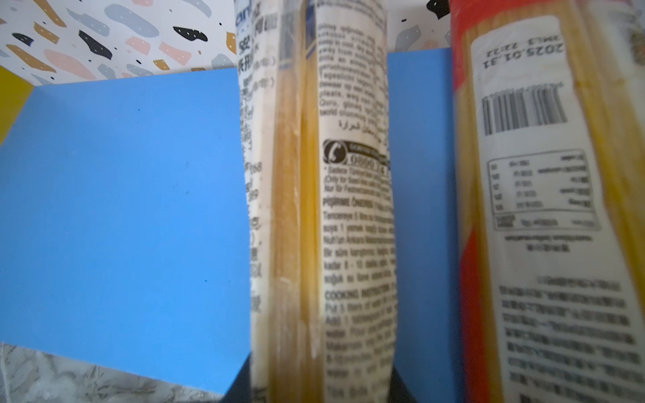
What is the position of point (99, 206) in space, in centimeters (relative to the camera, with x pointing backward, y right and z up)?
(-16.3, -15.7, -0.4)

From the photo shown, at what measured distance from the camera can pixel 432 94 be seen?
14.0cm

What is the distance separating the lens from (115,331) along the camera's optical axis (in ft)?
0.434

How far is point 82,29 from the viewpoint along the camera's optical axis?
1.069 feet

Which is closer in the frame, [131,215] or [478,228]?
[478,228]

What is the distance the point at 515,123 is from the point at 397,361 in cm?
11.3

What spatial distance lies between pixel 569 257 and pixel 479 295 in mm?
31

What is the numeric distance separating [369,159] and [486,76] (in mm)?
92

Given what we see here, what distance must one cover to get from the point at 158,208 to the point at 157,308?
0.059 metres

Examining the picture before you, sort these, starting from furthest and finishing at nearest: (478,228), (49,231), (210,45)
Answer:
(210,45), (49,231), (478,228)

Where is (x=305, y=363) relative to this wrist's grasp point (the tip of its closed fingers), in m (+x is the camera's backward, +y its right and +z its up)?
(0.040, -0.002, 0.013)

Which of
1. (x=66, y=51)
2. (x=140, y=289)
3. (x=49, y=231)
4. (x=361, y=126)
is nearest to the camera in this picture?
(x=361, y=126)

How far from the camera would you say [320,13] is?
78 mm

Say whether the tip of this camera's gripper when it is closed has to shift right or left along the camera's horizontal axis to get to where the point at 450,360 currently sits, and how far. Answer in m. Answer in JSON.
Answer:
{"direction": "right", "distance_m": 0.060}

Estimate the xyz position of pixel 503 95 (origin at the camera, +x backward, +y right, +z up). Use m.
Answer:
(-0.105, 0.087, 0.045)

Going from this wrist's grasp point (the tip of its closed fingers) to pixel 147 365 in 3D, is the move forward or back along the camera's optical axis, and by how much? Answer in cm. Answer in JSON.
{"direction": "forward", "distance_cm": 2.9}

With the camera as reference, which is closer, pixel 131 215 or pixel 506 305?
pixel 506 305

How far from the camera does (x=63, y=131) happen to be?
0.642ft

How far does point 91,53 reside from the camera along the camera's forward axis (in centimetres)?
36.3

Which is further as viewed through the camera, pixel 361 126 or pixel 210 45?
pixel 210 45

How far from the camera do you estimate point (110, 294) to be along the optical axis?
0.140 m

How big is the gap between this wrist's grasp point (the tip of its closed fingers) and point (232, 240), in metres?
0.071

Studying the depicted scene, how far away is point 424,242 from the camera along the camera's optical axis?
116 mm

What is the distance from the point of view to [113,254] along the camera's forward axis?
14.9 cm

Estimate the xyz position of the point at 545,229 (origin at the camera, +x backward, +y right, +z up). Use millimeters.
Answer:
(-84, 85, -10)

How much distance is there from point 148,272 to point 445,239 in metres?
0.173

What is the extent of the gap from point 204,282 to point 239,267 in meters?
0.022
